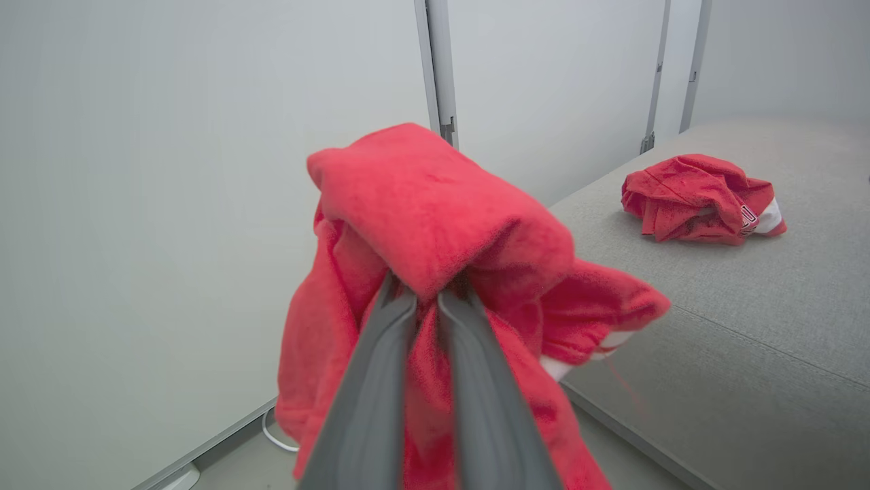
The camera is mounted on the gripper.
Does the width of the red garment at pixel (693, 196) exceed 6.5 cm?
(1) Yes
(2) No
(1)
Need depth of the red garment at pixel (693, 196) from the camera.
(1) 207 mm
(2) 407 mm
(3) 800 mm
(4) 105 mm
(2)
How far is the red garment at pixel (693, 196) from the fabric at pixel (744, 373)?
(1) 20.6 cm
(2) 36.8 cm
(1)
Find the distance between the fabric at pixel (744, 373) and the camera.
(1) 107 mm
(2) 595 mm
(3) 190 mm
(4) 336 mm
(4)
